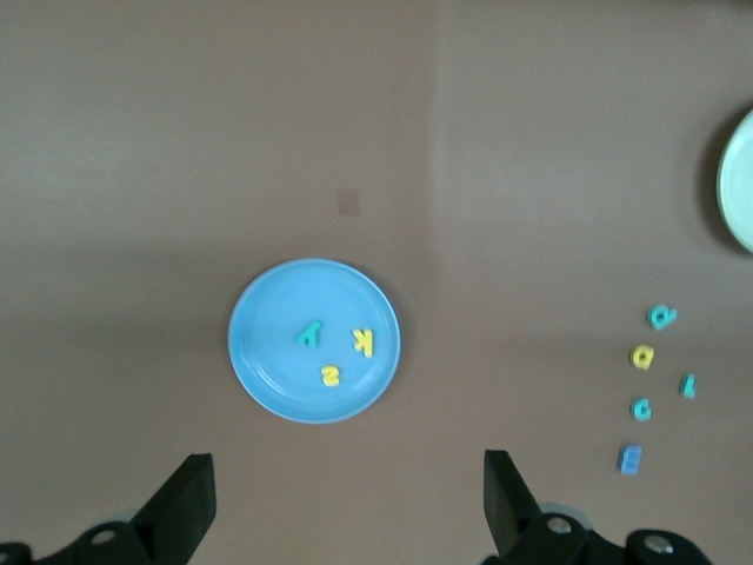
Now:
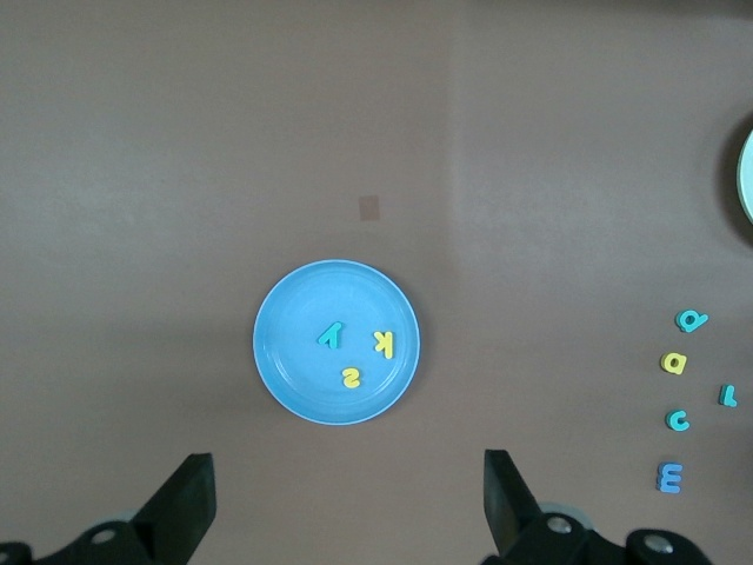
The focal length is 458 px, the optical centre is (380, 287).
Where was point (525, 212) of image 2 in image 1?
[508, 209]
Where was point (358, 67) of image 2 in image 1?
[335, 47]
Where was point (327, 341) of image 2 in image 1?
[306, 340]
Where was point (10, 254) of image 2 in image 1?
out of view
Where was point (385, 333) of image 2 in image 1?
[364, 331]
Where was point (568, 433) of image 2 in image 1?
[540, 423]
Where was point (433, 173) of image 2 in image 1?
[415, 167]
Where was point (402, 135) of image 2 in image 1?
[384, 125]
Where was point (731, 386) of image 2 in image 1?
[691, 376]
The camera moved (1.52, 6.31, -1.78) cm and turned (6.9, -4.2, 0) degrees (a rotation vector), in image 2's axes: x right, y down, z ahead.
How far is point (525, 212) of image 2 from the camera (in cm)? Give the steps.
Match in image 1: (508, 209)
Lens distortion: small
Corrected for the turn = (508, 209) rotated by (-6.9, 4.2, 0) degrees = (543, 264)
Shift in y = 264 − 212 = 52 px
Pixels from centre = 264 − 287 = -23 px
Depth = (focal length × move down − pixels from centre × move ahead) ÷ shift = (458 × 6.31 − (-23) × (-1.78)) ÷ 52 = (2889.98 − 40.94) ÷ 52 = 2849.04 ÷ 52 = 54.8 cm
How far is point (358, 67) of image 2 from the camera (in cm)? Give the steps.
Match in image 1: (335, 47)
Lens distortion: small
Corrected for the turn = (335, 47) rotated by (-6.9, 4.2, 0) degrees = (370, 114)
Shift in y = 114 − 67 = 47 px
Pixels from centre = 114 − 287 = -173 px
Depth = (focal length × move down − pixels from centre × move ahead) ÷ shift = (458 × 6.31 − (-173) × (-1.78)) ÷ 47 = (2889.98 − 307.94) ÷ 47 = 2582.04 ÷ 47 = 54.9 cm
